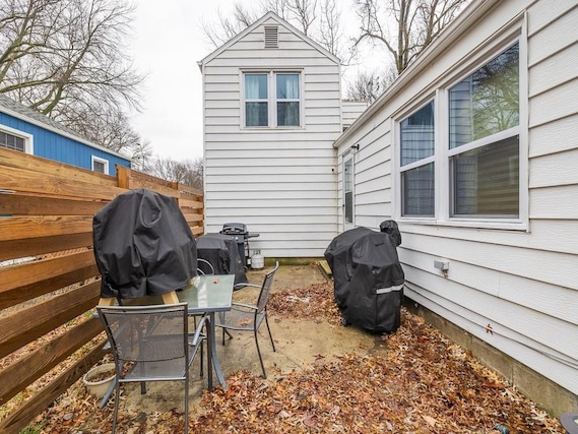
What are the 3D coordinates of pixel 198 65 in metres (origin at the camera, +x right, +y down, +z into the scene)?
(-2.18, -3.63, 6.98)

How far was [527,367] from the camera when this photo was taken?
2.19 meters

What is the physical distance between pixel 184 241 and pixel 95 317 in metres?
1.16

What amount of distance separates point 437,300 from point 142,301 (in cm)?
299

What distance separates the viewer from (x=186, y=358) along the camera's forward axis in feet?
5.95

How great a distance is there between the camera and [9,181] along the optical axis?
1.79 metres

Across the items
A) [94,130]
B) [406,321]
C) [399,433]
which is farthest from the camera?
[94,130]

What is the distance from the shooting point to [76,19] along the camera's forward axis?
482 inches

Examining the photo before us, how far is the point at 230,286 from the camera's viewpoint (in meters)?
2.75

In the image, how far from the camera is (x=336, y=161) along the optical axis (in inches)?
283

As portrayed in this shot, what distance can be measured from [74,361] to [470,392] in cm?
338

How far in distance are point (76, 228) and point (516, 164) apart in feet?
11.8

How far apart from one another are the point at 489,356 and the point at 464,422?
2.64 feet

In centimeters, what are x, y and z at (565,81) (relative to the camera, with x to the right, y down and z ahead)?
(171, -84, 192)

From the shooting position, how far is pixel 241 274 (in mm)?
4799

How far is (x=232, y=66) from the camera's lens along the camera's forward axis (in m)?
6.91

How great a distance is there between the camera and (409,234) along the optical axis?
386 cm

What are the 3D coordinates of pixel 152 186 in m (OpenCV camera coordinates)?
(-1.95, -0.43, 4.11)

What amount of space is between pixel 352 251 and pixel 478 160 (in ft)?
4.85

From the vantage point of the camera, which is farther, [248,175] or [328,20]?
[328,20]

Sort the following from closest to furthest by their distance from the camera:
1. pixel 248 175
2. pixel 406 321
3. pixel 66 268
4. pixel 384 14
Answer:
pixel 66 268 → pixel 406 321 → pixel 248 175 → pixel 384 14

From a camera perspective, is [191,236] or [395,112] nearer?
[191,236]

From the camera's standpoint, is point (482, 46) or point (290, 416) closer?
point (290, 416)
